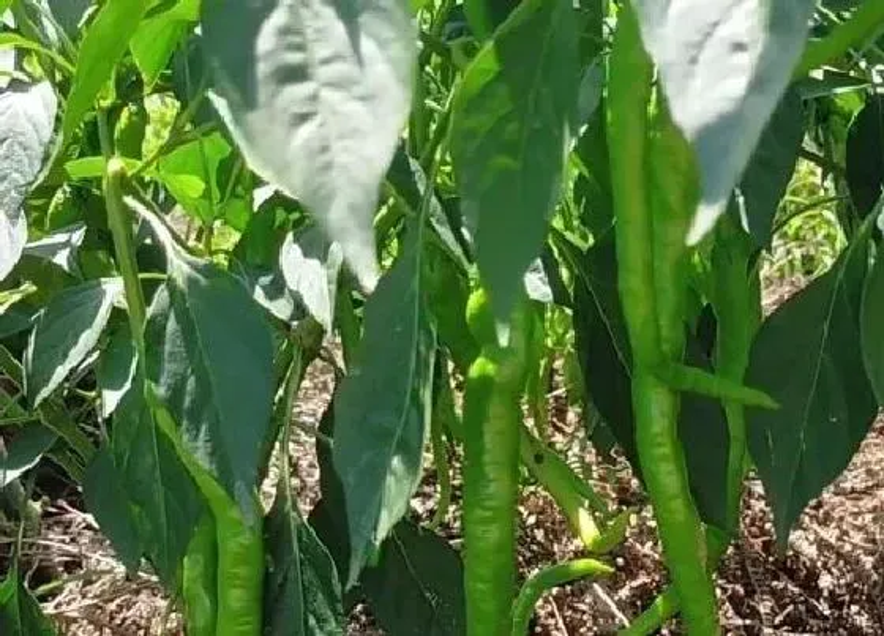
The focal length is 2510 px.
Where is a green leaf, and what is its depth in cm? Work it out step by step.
Position in the image: (385, 409)
Endpoints: (351, 583), (417, 232)
Apparent size = √((417 - 351)² + (583 - 232)²) = 357 px
True size ≈ 11.1 cm
Depth = focal length · true size / apparent size = 2510 · 11.1 / 357 = 78.0 cm
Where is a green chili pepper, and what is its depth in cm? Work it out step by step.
Position in the image: (562, 488)
Endpoints: (521, 428), (597, 542)
Apparent size = √((597 - 521)² + (542 - 428)²) = 137 px
True size ≈ 5.8 cm
Depth = focal length · true size / apparent size = 2510 · 5.8 / 137 = 106.3 cm
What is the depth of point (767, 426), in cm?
90.4
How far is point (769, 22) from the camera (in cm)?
56.2
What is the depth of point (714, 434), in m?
0.951
